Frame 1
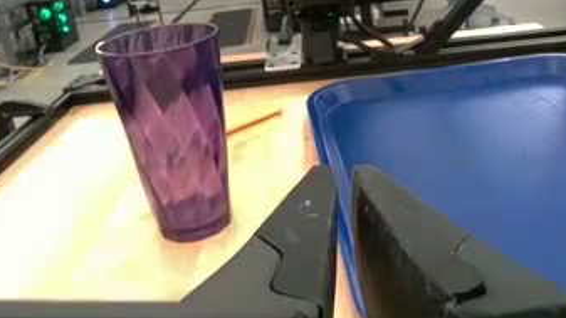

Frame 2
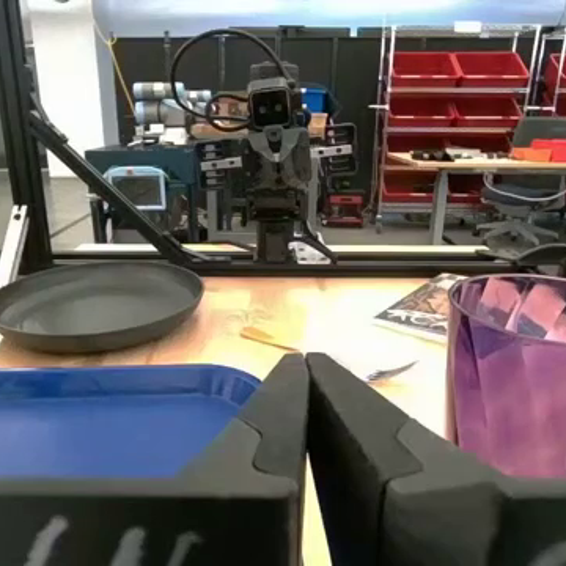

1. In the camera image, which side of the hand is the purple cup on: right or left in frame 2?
right
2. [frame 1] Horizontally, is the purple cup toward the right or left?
left
